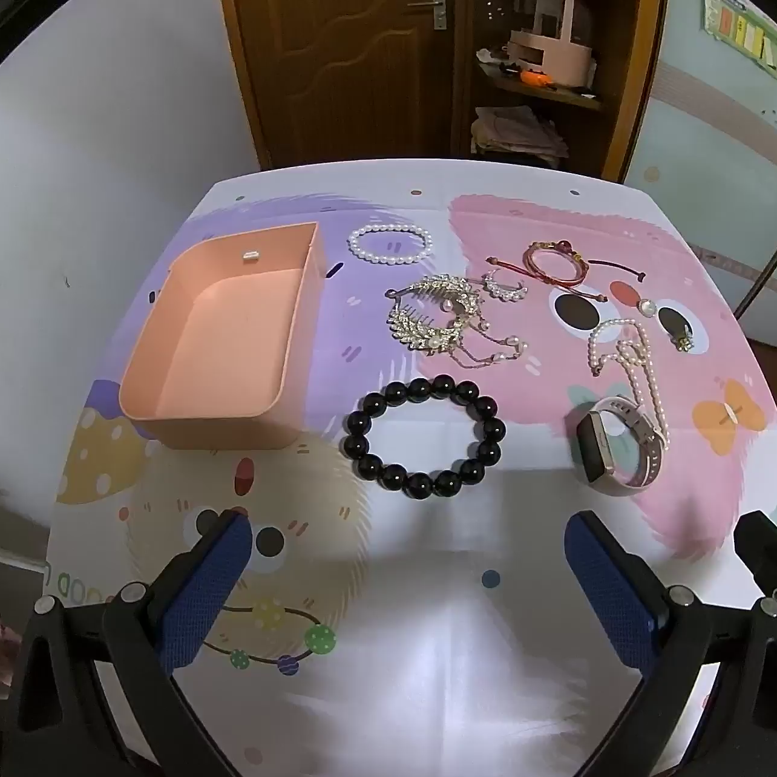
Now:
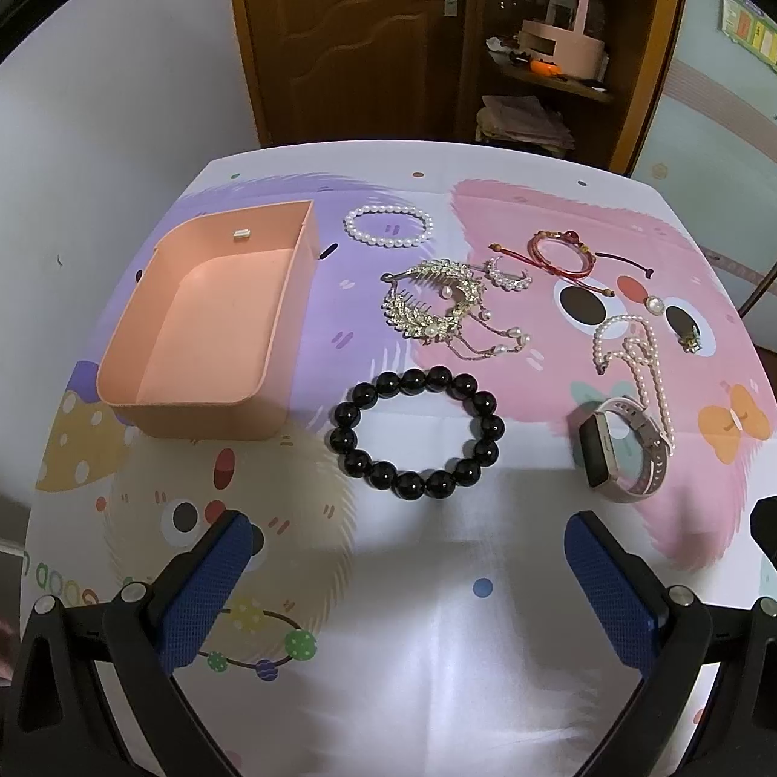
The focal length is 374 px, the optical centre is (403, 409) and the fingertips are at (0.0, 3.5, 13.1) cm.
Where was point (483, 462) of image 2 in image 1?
[486, 462]
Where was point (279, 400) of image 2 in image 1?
[295, 411]
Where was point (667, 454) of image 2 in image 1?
[662, 448]
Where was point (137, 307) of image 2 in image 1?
[154, 327]
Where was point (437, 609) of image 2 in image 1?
[448, 601]
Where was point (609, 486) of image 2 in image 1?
[607, 480]
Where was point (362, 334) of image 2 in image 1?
[370, 348]
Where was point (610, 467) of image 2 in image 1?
[607, 463]
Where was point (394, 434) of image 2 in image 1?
[404, 439]
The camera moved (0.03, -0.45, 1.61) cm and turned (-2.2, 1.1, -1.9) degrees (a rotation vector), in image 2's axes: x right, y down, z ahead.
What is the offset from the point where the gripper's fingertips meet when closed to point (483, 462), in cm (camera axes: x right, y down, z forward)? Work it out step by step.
In image 1: (486, 462)
Lens distortion: small
Corrected for the turn = (486, 462) rotated by (2.2, -1.1, 1.9) degrees = (477, 450)
Parallax in y = 450 - 462 = -12 px
Pixels from centre = 450 - 409 = 41 px
Depth = (focal length * move down - pixels from centre * move ahead) / parallax = (374 * (-0.45) - 41 * 1.61) / (-12) = (-168.3 - 66.01) / (-12) = -234.31 / (-12) = 19.5 cm
Right of the camera = (x - centre x) * depth / focal length = (483 - 403) * 19.5 / 374 = 4.2 cm
Down from the camera = (y - centre y) * depth / focal length = (462 - 409) * 19.5 / 374 = 2.8 cm
From the fingertips = (right, down, depth) - fingertips = (4.2, 2.8, 19.5) - (0.0, 3.5, 13.1) = (4.2, -0.7, 6.4) cm
If I closed now, would that point be between the fingertips? no
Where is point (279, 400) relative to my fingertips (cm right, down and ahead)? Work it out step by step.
In image 1: (295, 411)
Lens distortion: small
Corrected for the turn = (295, 411) rotated by (2.2, -1.1, 1.9) degrees = (287, 393)
Parallax in x = 287 - 279 = 8 px, too small to triangulate
Depth ≈ 20.5 cm
Right of the camera ≈ -7.1 cm
Down from the camera ≈ -0.5 cm
From the fingertips = (right, down, depth) - fingertips = (-7.1, -0.5, 20.5) - (0.0, 3.5, 13.1) = (-7.1, -4.0, 7.4) cm
If I closed now, would that point be between the fingertips? no
